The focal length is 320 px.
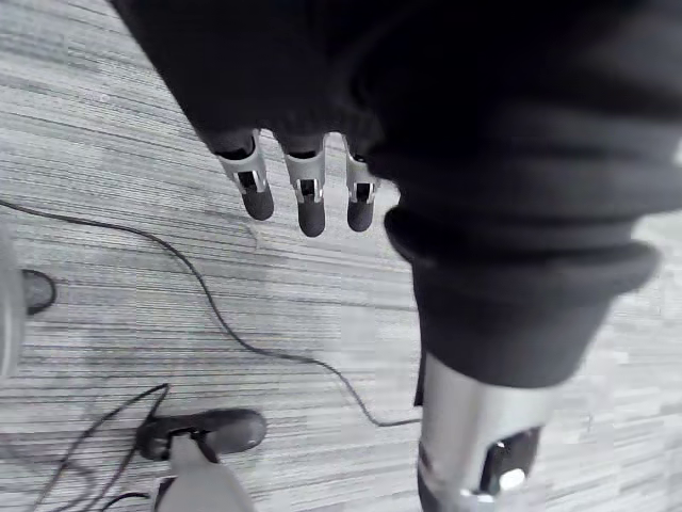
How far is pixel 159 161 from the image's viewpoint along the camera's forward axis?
532mm

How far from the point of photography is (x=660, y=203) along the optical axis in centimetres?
6.4

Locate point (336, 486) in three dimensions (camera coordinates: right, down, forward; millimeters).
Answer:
(-26, 432, 646)

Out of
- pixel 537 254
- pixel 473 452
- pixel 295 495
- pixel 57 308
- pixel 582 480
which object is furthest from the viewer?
pixel 582 480

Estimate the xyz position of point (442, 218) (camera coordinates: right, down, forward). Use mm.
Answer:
(20, -11, 70)

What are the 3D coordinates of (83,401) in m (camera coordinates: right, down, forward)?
(-0.394, 0.197, 0.483)

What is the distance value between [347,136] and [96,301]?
0.56 m

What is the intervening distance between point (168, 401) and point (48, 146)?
1.396ft

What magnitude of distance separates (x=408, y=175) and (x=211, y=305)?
553mm

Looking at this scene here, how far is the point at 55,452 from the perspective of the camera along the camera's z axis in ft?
1.53

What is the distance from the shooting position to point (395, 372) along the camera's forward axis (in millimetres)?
709

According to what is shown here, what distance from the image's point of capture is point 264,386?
0.59m

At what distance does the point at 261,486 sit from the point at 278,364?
0.22 meters

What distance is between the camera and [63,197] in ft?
1.58

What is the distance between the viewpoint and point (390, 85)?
6.5cm

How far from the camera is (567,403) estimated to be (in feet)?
3.22

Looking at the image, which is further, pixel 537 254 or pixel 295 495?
pixel 295 495

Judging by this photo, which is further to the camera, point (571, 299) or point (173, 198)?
point (173, 198)

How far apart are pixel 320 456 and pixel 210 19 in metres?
0.70

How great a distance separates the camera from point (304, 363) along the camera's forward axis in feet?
2.04

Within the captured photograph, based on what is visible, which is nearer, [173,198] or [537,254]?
[537,254]

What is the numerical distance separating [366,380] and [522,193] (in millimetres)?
667

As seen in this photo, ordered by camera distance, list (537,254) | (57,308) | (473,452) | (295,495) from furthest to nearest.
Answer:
(295,495)
(57,308)
(473,452)
(537,254)
